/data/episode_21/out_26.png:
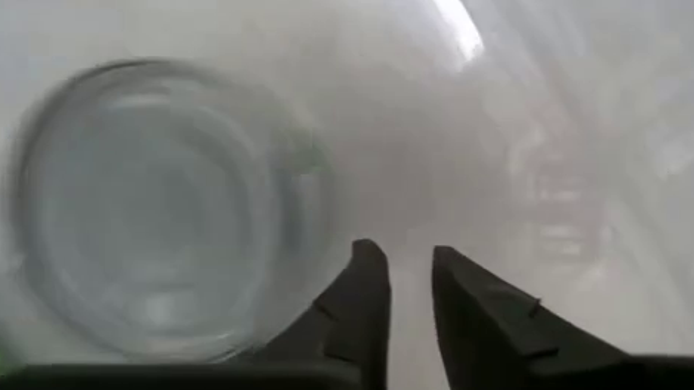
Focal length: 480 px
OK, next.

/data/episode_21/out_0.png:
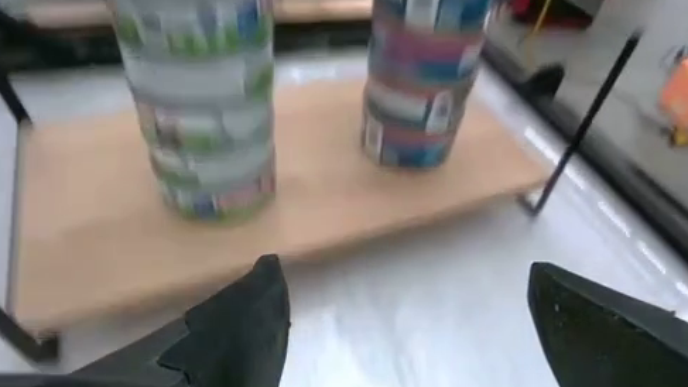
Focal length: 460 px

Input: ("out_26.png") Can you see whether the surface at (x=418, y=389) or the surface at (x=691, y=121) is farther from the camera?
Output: The surface at (x=418, y=389).
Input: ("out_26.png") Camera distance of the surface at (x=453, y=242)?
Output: Around 6.0 in.
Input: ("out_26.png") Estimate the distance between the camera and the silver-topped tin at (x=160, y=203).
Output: Around 6.4 in.
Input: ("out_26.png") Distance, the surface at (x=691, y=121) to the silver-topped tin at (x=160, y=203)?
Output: Around 6.7 in.
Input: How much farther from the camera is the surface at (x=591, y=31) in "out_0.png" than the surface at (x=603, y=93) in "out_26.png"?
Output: 101.8 in.
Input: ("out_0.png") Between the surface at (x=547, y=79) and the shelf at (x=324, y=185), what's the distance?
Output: Around 14.1 in.
